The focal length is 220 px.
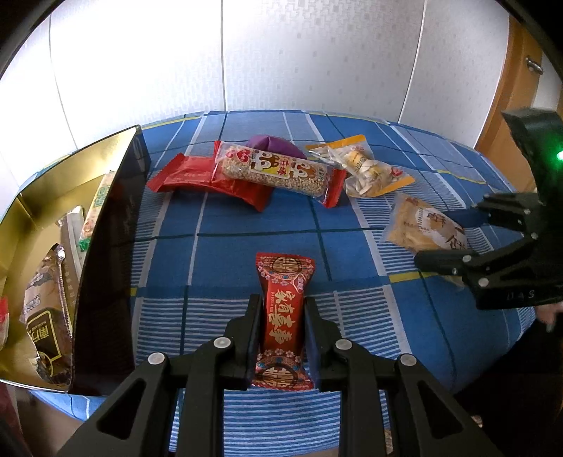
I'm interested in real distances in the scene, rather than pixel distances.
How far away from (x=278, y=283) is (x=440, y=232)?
0.14m

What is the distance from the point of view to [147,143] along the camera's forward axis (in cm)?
26.1

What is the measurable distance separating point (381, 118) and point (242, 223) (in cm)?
44.1

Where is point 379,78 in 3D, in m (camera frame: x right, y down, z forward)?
(0.208, -0.348, 0.313)

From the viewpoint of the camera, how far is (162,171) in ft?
0.61

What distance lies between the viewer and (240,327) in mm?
91

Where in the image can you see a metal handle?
(536,68)

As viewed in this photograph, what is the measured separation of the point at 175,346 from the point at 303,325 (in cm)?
7.6

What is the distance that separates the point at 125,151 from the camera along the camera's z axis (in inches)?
5.76

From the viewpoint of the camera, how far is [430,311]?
0.13m

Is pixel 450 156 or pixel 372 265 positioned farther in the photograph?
pixel 450 156

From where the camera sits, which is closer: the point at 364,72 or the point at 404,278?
the point at 404,278

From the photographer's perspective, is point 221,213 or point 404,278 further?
point 221,213

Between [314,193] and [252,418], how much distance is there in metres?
0.17

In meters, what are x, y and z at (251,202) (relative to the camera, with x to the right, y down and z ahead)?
(-0.022, -0.034, 0.172)

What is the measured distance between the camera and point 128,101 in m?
0.28

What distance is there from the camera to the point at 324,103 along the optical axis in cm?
36.4

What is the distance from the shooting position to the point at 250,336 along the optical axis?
85 millimetres
